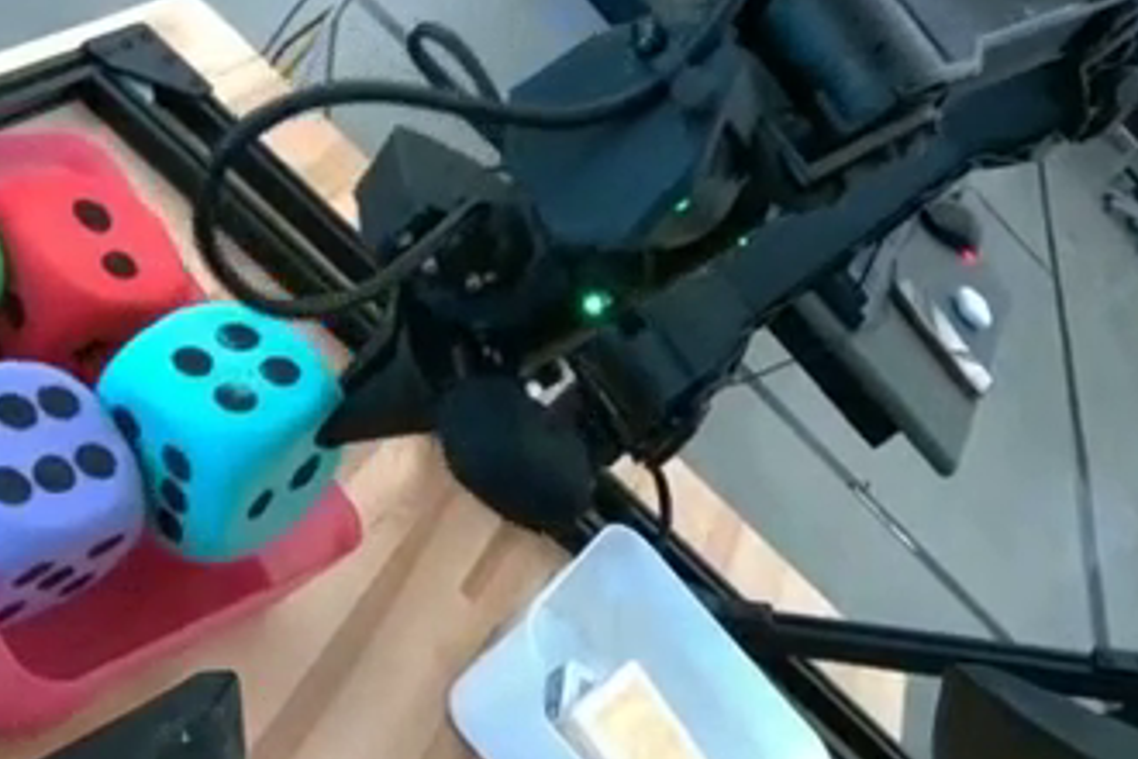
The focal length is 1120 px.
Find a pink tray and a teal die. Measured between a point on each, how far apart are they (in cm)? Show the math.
Pink tray: at (22, 674), depth ≈ 40.3 cm
Teal die: at (222, 388), depth ≈ 44.5 cm
Difference across the image ≈ 12.5 cm
Depth difference = 44.5 − 40.3 = 4.2 cm
Distance = √(difference across the image² + depth difference²) = √(12.5² + 4.2²) = 13.2 cm
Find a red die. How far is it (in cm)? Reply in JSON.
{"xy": [91, 260], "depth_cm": 48.9}
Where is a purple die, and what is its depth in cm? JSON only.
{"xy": [8, 443], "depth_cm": 41.6}
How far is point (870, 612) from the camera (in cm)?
269.7
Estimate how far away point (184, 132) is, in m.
0.701
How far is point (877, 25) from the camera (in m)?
0.375
